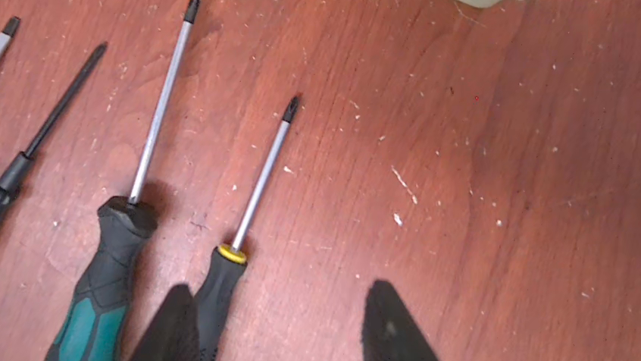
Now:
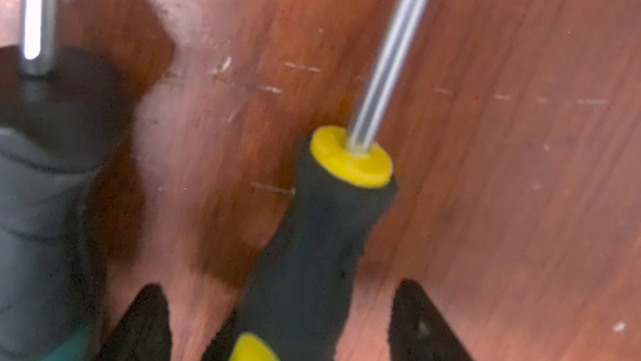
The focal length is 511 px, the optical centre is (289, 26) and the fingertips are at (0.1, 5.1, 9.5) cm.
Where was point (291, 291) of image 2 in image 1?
[202, 303]
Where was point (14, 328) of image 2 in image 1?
[104, 294]
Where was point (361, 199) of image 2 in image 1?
[234, 266]
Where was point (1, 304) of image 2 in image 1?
[102, 284]
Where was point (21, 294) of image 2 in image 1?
[110, 282]
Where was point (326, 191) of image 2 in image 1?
[221, 262]
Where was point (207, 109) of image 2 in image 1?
[184, 235]
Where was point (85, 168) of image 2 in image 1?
[143, 236]
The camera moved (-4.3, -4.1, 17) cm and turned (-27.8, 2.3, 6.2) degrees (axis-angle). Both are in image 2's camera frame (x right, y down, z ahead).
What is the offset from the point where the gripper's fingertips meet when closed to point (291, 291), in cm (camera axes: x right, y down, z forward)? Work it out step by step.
In image 1: (202, 303)
Lens distortion: small, but non-square pixels can throw off triangulation
Depth by eye ≈ 8.7 cm
Right of the camera ≈ 0.0 cm
Down from the camera ≈ 4.2 cm
From the fingertips = (right, down, depth) − fingertips = (0.0, 4.2, 8.7) − (0.1, 5.1, 9.5) = (-0.1, -0.9, -0.8) cm
Would closing now pinch that exact spot? maybe
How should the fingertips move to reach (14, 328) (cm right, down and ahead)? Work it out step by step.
In image 1: (104, 294)
Lens distortion: small, but non-square pixels can throw off triangulation
Depth by eye ≈ 8.2 cm
Right of the camera ≈ -4.4 cm
Down from the camera ≈ 4.5 cm
From the fingertips = (right, down, depth) − fingertips = (-4.4, 4.5, 8.2) − (0.1, 5.1, 9.5) = (-4.5, -0.6, -1.3) cm
Would closing now pinch that exact spot? maybe
